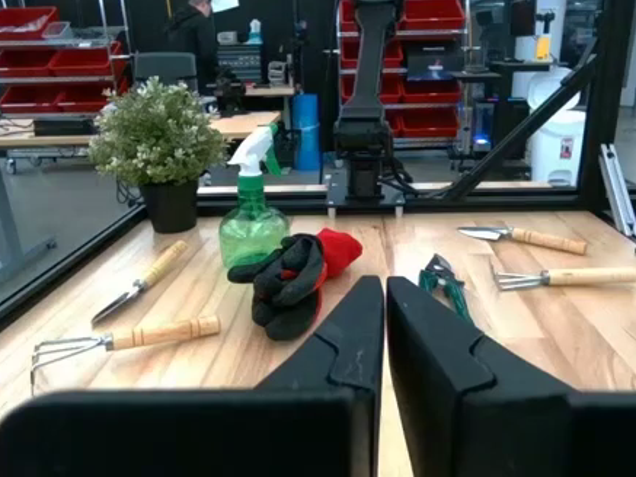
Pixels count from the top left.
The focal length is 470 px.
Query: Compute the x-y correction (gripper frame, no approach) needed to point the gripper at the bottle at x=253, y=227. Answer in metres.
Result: The gripper should go 0.110m left and 0.130m down.
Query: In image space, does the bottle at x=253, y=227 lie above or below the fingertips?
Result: In the picture, the bottle at x=253, y=227 is above the fingertips.
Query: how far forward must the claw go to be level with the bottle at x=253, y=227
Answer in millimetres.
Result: Roughly 389mm ahead of the tips.
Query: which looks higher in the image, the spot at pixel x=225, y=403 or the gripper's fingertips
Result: In the image, the gripper's fingertips appear higher than the spot at pixel x=225, y=403.
